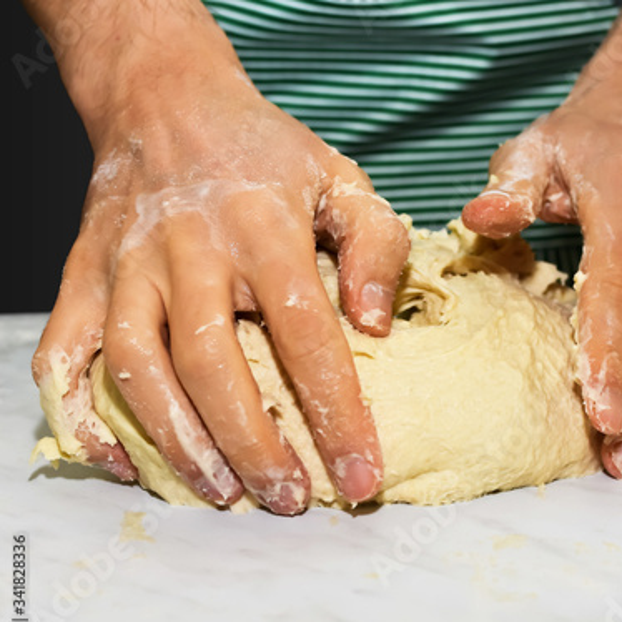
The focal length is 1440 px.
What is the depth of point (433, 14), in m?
0.643
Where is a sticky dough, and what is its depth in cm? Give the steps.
Position in the image: (426, 380)
Opposite edges: (52, 454), (571, 355)
Size in the image = √((571 − 52)² + (454 − 355)²) = 528 px
True size ≈ 19.5 cm
Depth = focal length × true size ÷ size in the image = 1440 × 19.5 ÷ 528 = 53.2 cm
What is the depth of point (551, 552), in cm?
49.3
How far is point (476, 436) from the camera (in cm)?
52.3
